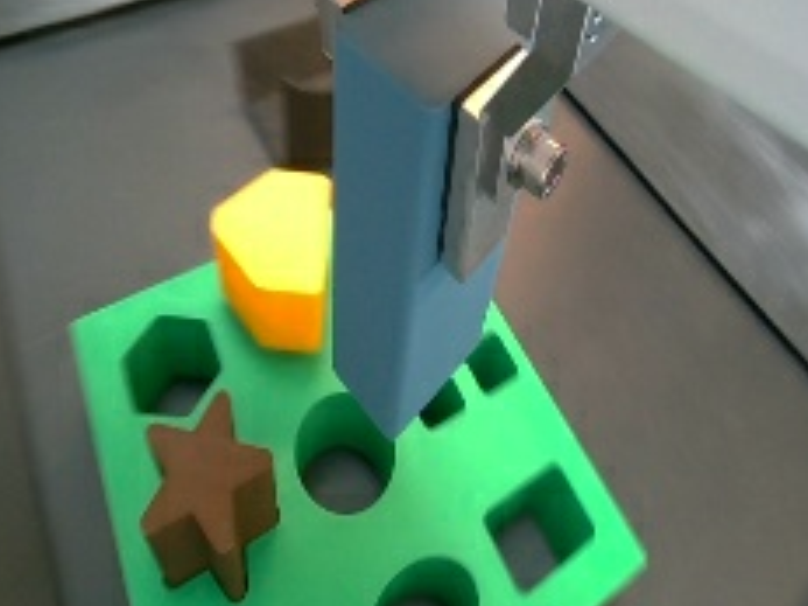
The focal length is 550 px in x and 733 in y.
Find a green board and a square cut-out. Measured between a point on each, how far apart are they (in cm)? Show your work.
Green board: pixel (491, 453), depth ≈ 29.6 cm
Square cut-out: pixel (536, 530), depth ≈ 32.7 cm
Gap in the image plane ≈ 5.3 cm
Depth gap = 32.7 - 29.6 = 3.1 cm
Straight-line distance = √(gap in the image plane² + depth gap²) = √(5.3² + 3.1²) = 6.1 cm
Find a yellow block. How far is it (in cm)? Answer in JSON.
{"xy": [271, 236], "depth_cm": 28.2}
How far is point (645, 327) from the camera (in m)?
0.414
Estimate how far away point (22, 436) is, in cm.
31.9
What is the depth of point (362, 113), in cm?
12.3
